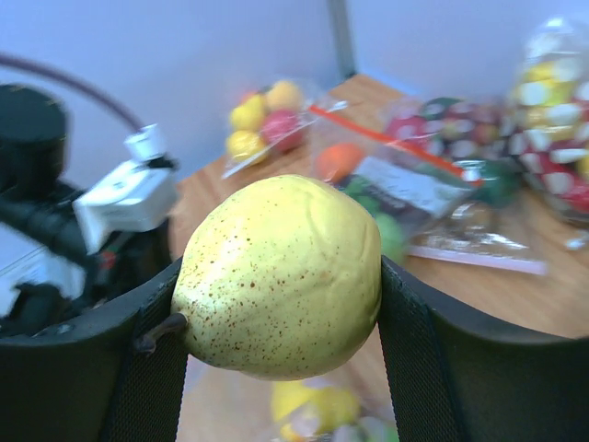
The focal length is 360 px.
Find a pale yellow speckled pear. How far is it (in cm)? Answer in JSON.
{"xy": [277, 294], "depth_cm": 9.8}
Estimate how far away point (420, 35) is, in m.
0.641
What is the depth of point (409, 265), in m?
0.504
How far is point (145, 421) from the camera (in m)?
0.091
